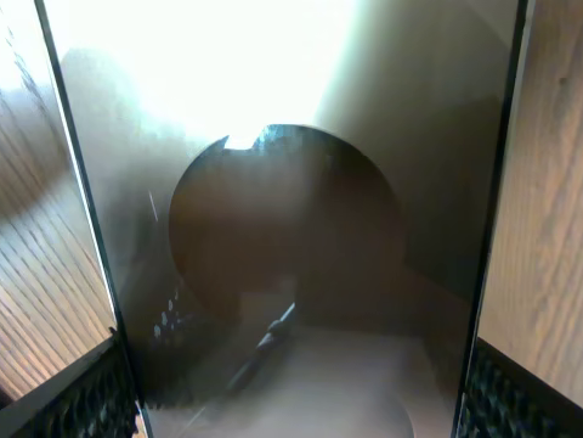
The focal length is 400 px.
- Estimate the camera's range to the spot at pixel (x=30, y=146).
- About 19.0 cm.
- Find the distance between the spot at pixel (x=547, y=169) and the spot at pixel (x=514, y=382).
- It's about 21.5 cm.
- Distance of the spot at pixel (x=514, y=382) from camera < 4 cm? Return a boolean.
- False
